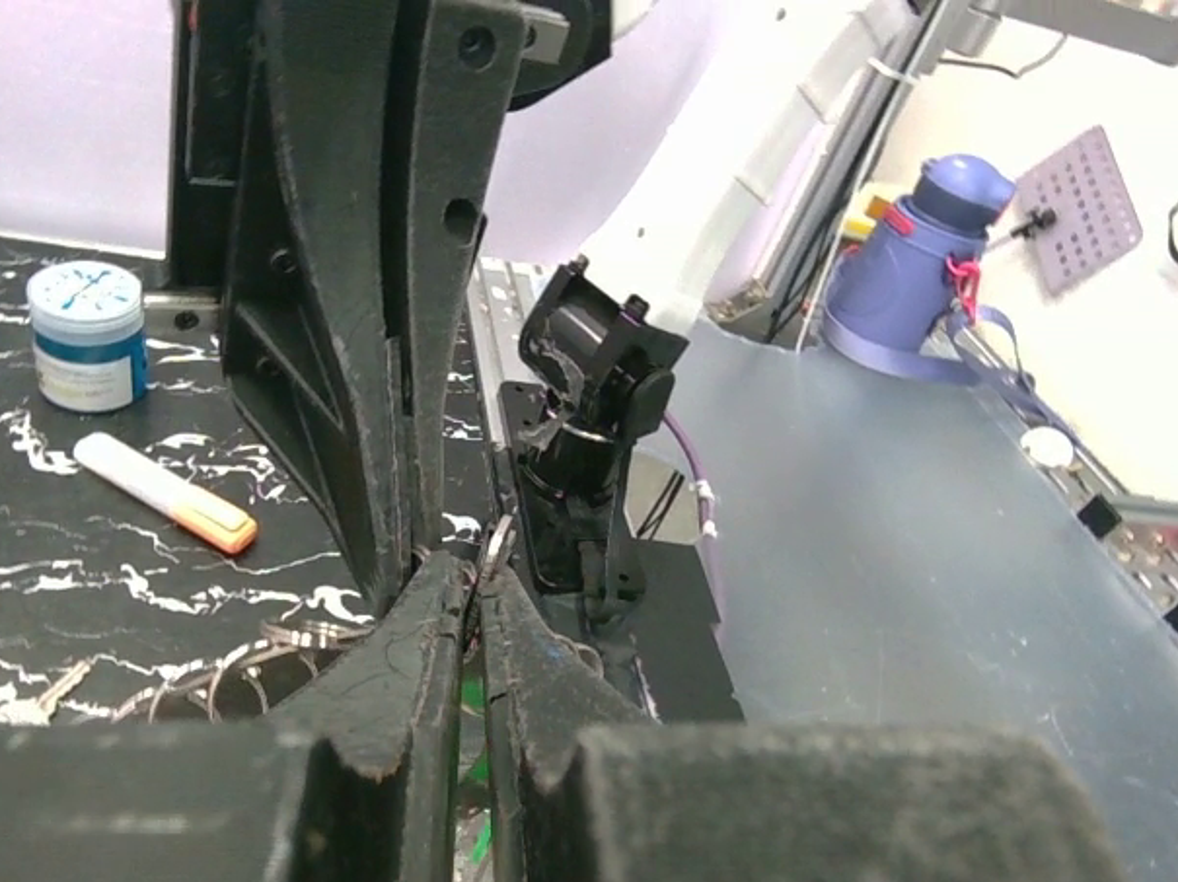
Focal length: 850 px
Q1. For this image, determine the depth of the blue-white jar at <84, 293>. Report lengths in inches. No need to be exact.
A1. 19 in

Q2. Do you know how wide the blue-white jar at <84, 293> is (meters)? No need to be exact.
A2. 0.06 m

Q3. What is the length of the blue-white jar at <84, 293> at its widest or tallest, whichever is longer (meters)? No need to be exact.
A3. 0.09 m

